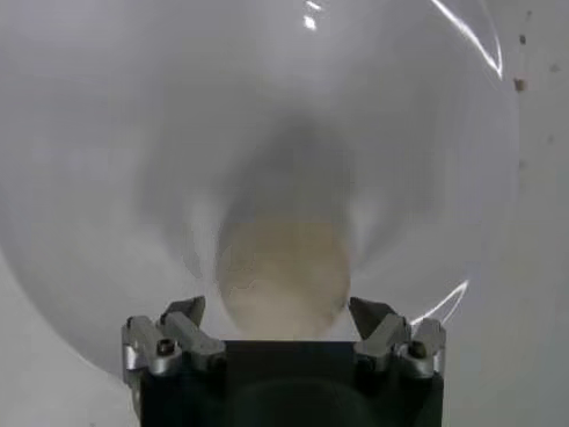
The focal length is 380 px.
The surface at column 199, row 108 lies at a distance from the surface at column 42, row 233 of about 12.1 cm.
The estimated depth of the surface at column 337, row 132 from the camera is 24.8 cm.
Measured from the camera, the surface at column 341, row 402 is 12.8 cm away.
